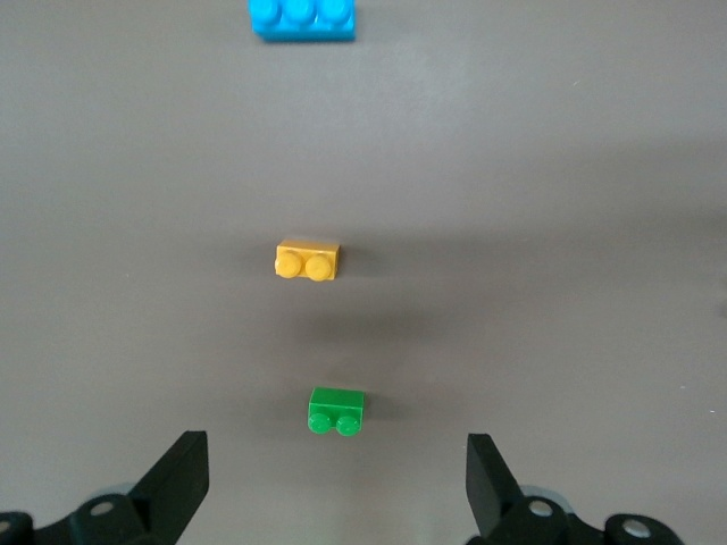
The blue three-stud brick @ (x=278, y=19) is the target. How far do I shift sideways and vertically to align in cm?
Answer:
7.1 cm to the left, 27.8 cm up
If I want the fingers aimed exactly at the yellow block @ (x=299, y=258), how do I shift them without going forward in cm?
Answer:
6.0 cm to the left, 5.6 cm up
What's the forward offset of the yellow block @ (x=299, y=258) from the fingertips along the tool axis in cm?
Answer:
~29.5 cm
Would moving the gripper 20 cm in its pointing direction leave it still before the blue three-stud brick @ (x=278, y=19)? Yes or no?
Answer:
yes
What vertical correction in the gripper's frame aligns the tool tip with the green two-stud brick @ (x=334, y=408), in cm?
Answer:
11.9 cm down
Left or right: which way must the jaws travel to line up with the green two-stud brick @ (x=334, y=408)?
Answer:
left
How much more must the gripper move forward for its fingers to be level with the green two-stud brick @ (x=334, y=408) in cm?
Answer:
~33.6 cm
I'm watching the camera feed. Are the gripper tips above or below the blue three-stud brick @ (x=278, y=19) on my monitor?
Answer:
below
